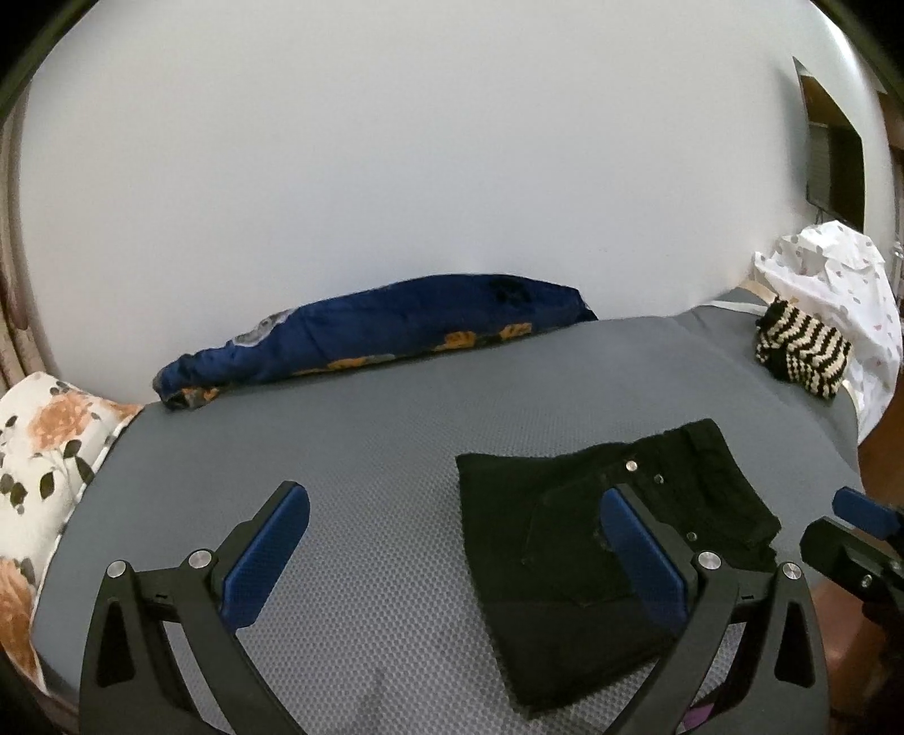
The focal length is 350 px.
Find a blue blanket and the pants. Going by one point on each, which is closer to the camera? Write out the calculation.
Blue blanket: at (384, 340), depth ≈ 55.2 cm
Pants: at (564, 543), depth ≈ 24.7 cm
Depths: 24.7 < 55.2
Answer: pants
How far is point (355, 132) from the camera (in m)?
0.452
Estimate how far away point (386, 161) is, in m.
0.493
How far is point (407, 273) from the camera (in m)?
0.608
